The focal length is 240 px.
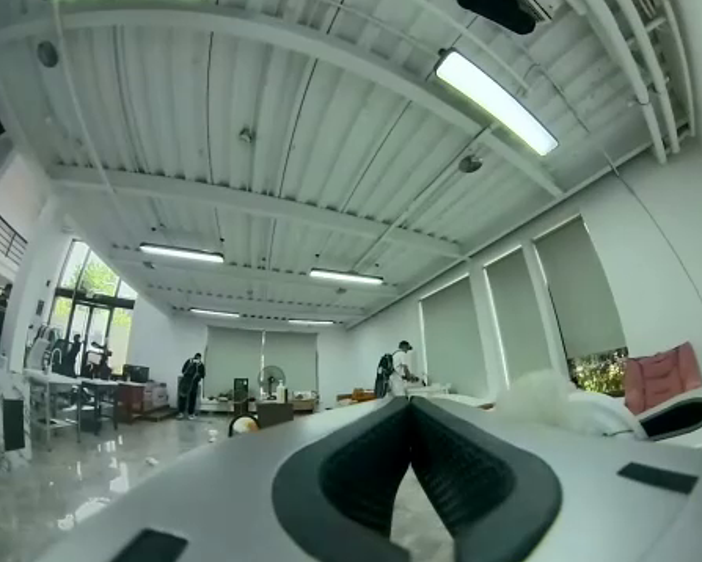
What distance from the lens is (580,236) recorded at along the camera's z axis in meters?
1.872

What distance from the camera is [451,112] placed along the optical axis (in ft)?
4.249

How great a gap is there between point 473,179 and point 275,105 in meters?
1.916

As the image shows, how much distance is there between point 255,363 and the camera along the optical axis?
614.3 centimetres

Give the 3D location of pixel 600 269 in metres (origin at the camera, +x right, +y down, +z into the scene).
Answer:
(2.592, -0.124, 1.645)

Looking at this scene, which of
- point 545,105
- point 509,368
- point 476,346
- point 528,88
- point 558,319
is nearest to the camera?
point 528,88

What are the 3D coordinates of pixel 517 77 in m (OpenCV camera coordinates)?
(0.950, -1.289, 0.953)

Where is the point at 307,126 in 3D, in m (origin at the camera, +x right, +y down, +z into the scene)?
(-0.392, -1.215, 1.723)

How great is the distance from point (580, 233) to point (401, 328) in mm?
3839

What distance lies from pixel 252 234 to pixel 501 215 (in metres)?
3.275

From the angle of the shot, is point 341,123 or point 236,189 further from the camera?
point 236,189

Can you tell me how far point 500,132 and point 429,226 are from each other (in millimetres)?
1538

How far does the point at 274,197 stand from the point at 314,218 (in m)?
0.494

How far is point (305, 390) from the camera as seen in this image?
6.060 metres

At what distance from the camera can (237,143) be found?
186.6 cm

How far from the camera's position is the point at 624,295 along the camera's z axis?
1.350 m

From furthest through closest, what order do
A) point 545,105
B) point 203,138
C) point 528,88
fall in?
point 203,138 → point 545,105 → point 528,88

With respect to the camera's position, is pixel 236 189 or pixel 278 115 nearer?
pixel 278 115

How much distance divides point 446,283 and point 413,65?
3338 mm

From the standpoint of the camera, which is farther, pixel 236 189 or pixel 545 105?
pixel 236 189

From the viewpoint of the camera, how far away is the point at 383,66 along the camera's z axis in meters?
1.116

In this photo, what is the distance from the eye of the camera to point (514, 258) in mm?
2730

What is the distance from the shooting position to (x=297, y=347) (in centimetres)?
624.0
